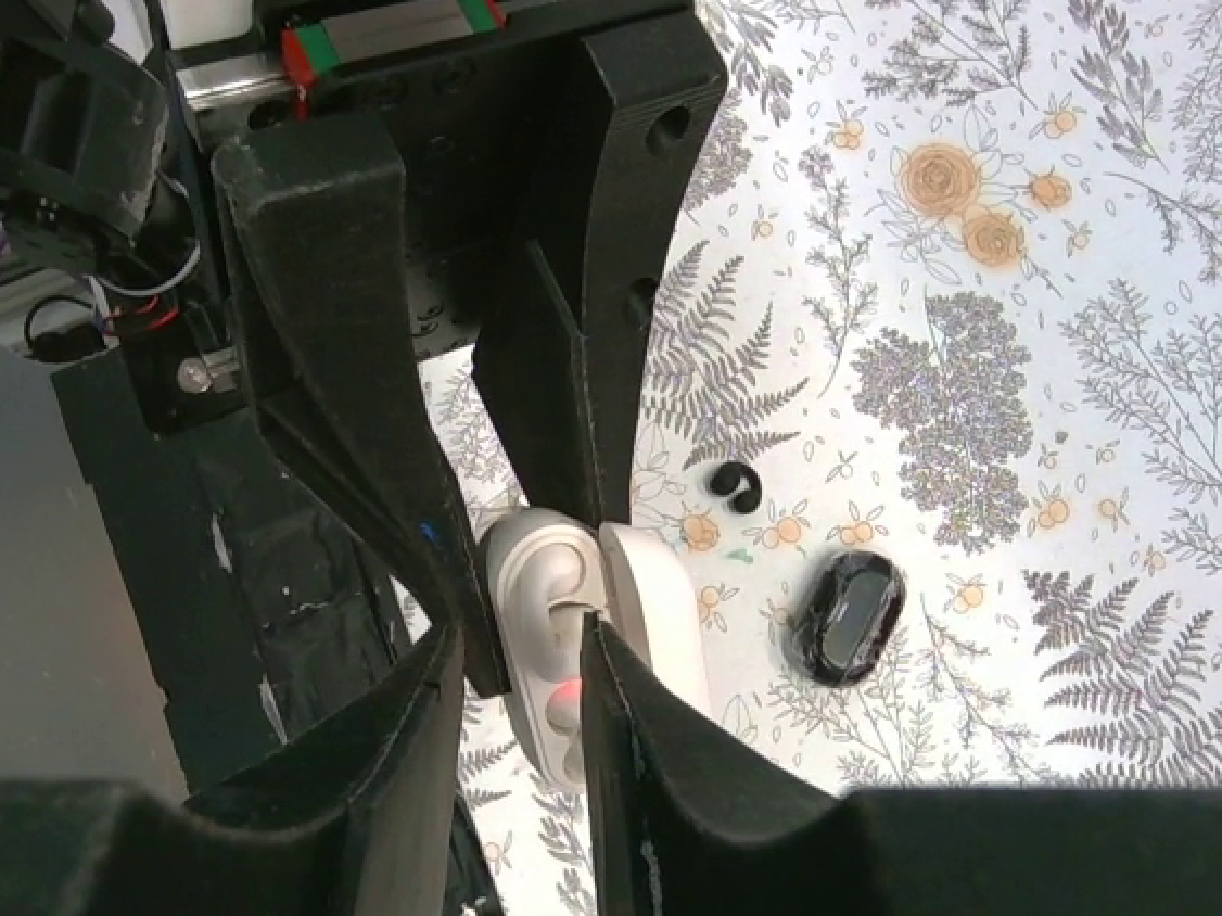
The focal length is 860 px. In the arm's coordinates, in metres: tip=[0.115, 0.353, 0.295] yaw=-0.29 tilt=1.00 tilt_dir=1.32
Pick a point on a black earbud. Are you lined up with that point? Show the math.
Black earbud: pixel (734, 485)
Going straight down, the gripper lands at: (526, 640)
Offset right in the picture: about 0.085 m
Offset up in the picture: about 0.074 m
Picture right, in the arm's axes = (cos(yaw), sin(yaw)) = (cos(-0.29), sin(-0.29)) = (0.958, -0.286)
Picture up, in the arm's axes = (-sin(yaw), cos(yaw)) = (0.286, 0.958)
Move = offset right * picture right + offset up * picture up = 0.085 * (0.958, -0.286) + 0.074 * (0.286, 0.958) = (0.103, 0.047) m
Goal = tip + move = (0.115, 0.353) + (0.103, 0.047) = (0.218, 0.400) m
Distance to move = sqrt(0.103^2 + 0.047^2) = 0.113 m
Lined up (within 0.02 m)? 0.113 >= 0.02, so no
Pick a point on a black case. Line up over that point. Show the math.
Black case: pixel (851, 615)
Going straight down, the gripper lands at: (526, 640)
Offset right in the picture: about 0.136 m
Offset up in the picture: about 0.010 m
Picture right, in the arm's axes = (cos(yaw), sin(yaw)) = (cos(-0.29), sin(-0.29)) = (0.958, -0.286)
Picture up, in the arm's axes = (-sin(yaw), cos(yaw)) = (0.286, 0.958)
Move = offset right * picture right + offset up * picture up = 0.136 * (0.958, -0.286) + 0.010 * (0.286, 0.958) = (0.133, -0.029) m
Goal = tip + move = (0.115, 0.353) + (0.133, -0.029) = (0.248, 0.324) m
Distance to move = sqrt(0.133^2 + (-0.029)^2) = 0.136 m
Lined up before moving (within 0.02 m)? 0.136 >= 0.02, so no
